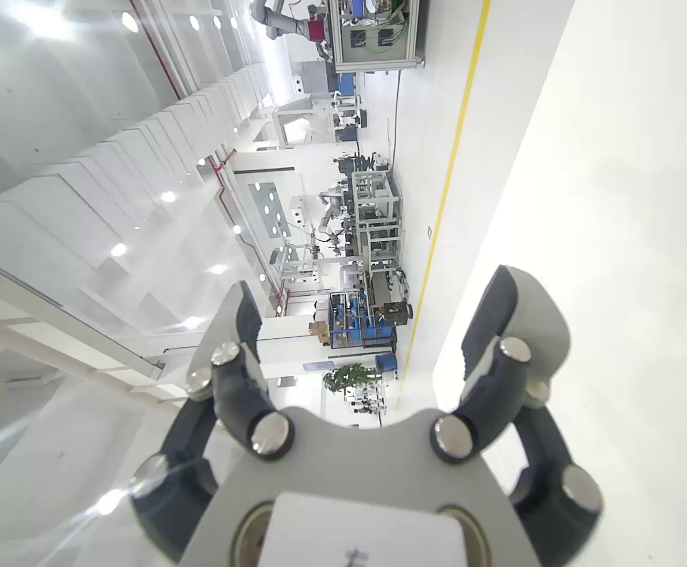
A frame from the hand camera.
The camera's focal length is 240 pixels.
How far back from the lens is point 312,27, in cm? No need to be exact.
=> 257 cm
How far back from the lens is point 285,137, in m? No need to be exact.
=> 5.32 m
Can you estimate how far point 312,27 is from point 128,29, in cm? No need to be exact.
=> 278 cm
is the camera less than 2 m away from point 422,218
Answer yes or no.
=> no
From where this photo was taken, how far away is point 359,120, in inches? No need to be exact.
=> 204 in
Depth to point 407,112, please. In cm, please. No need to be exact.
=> 321 cm
